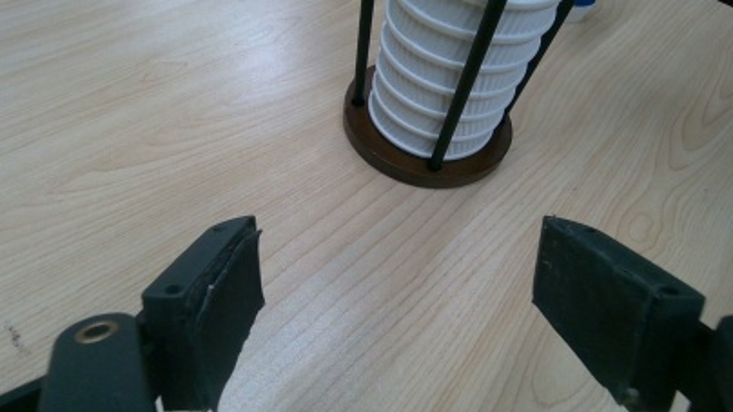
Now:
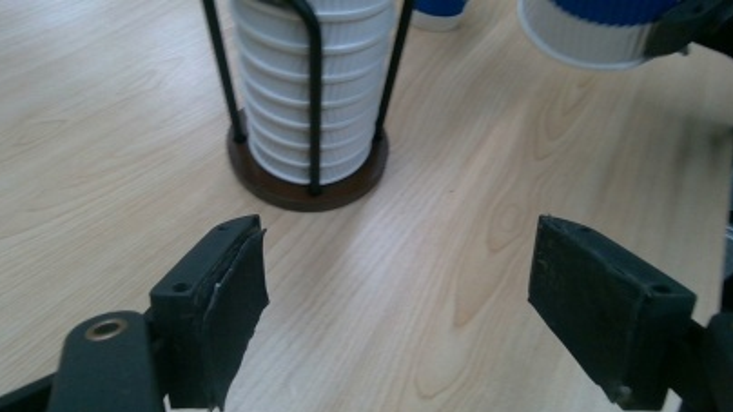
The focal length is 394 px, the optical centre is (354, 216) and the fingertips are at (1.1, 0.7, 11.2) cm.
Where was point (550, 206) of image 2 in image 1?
[687, 221]
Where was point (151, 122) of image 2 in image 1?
[269, 75]
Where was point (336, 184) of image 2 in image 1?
[458, 161]
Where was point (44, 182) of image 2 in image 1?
[164, 119]
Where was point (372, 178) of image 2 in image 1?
[492, 162]
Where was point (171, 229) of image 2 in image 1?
[282, 183]
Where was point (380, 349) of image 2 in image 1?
[494, 343]
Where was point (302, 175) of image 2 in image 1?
[424, 146]
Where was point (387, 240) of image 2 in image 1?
[504, 229]
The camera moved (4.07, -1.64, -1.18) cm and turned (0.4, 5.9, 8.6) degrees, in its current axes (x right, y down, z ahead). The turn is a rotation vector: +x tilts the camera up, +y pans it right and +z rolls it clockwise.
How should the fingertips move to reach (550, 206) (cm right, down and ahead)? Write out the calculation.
In image 1: (687, 221)
Lens distortion: small
Corrected for the turn = (687, 221) rotated by (-0.4, -5.9, -8.6) degrees = (620, 180)
Parallax in x = 620 - 550 = 70 px
Pixels from centre = 620 - 354 = 266 px
Depth = (focal length · move right - pixels from centre · move ahead) / parallax = (394 · 4.07 - 266 · (-1.18)) / 70 = (1603.58 - (-313.88)) / 70 = 1917.46 / 70 = 27.4 cm
Right of the camera = (x - centre x) · depth / focal length = (550 - 354) · 27.4 / 394 = 13.6 cm
Down from the camera = (y - centre y) · depth / focal length = (206 - 216) · 27.4 / 394 = -0.7 cm
From the fingertips = (right, down, depth) - fingertips = (13.6, -0.7, 27.4) - (1.1, 0.7, 11.2) = (12.5, -1.4, 16.2) cm
Would closing now pinch that exact spot? no
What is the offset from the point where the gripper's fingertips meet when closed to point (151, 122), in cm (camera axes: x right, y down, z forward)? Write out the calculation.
In image 1: (269, 75)
Lens distortion: small
Corrected for the turn = (269, 75) rotated by (-0.4, -5.9, -8.6) degrees = (205, 92)
Parallax in x = 205 - 151 = 54 px
Pixels from centre = 205 - 354 = -149 px
Depth = (focal length · move right - pixels from centre · move ahead) / parallax = (394 · 4.07 - (-149) · (-1.18)) / 54 = (1603.58 - 175.82) / 54 = 1427.76 / 54 = 26.4 cm
Right of the camera = (x - centre x) · depth / focal length = (151 - 354) · 26.4 / 394 = -13.6 cm
Down from the camera = (y - centre y) · depth / focal length = (122 - 216) · 26.4 / 394 = -6.3 cm
From the fingertips = (right, down, depth) - fingertips = (-13.6, -6.3, 26.4) - (1.1, 0.7, 11.2) = (-14.7, -7.0, 15.2) cm
Would closing now pinch that exact spot? no
